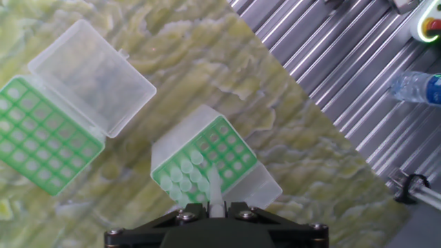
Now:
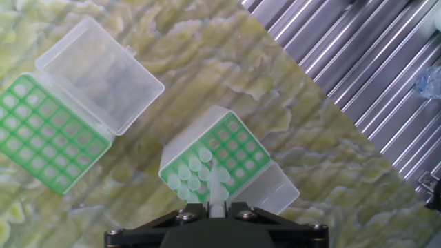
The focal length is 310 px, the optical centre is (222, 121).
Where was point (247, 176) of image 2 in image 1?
[235, 177]
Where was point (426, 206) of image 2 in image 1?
[395, 199]
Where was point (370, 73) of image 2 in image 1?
[349, 76]
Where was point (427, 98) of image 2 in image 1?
[400, 101]
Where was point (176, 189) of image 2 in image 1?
[168, 190]
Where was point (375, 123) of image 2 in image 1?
[352, 123]
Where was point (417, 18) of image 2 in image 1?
[395, 25]
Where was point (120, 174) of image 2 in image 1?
[108, 171]
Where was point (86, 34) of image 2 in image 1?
[75, 32]
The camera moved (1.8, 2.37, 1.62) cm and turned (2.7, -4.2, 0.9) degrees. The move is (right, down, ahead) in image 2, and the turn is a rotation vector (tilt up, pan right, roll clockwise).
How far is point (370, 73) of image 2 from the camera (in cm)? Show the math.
Same point in image 1: (349, 76)
Lens distortion: small
With the camera's turn undone = (349, 76) rotated by (-2.7, 4.2, -0.9) degrees = (375, 87)
Shift in y = 87 - 73 = 14 px
Pixels from centre = 87 - 121 = -34 px
Depth = (focal length * move down - pixels from centre * move ahead) / shift = (310 * 2.37 - (-34) * 1.62) / 14 = (734.7 - (-55.08)) / 14 = 789.78 / 14 = 56.4 cm
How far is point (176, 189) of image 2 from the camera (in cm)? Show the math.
Same point in image 1: (168, 190)
Lens distortion: small
With the camera's turn undone = (168, 190) rotated by (-2.7, 4.2, -0.9) degrees = (192, 205)
Shift in x = 192 - 176 = 16 px
Pixels from centre = 192 - 222 = -30 px
Depth = (focal length * move right - pixels from centre * move ahead) / shift = (310 * 1.8 - (-30) * 1.62) / 16 = (558 - (-48.6)) / 16 = 606.6 / 16 = 37.9 cm
